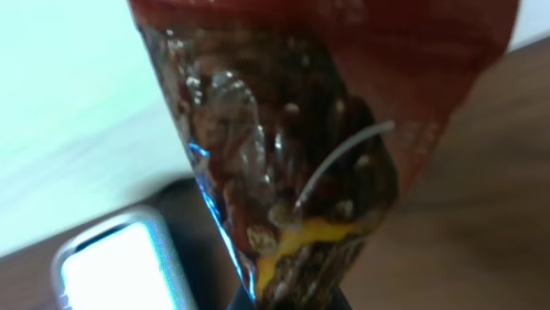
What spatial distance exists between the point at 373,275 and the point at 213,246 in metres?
0.145

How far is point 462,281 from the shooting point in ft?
0.845

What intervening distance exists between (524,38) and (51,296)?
1.673 ft

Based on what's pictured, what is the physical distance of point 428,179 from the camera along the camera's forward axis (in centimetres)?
29.3

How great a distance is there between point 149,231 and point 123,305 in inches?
2.63

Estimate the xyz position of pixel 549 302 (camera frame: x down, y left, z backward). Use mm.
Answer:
(98, -183, -236)

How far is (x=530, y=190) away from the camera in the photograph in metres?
0.265

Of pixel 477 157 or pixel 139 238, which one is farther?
pixel 139 238

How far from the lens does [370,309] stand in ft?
0.889

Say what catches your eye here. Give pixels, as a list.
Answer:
- red snack packet (304, 116)

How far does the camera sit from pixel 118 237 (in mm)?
351

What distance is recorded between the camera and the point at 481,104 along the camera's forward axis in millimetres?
302

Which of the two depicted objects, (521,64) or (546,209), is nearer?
(546,209)

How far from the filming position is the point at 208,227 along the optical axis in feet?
1.127

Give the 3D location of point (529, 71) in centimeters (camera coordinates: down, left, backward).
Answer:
(-7.1, -21.7, -29.8)

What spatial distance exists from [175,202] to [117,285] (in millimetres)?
91

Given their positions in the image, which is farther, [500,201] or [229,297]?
[229,297]

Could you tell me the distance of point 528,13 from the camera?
0.917ft
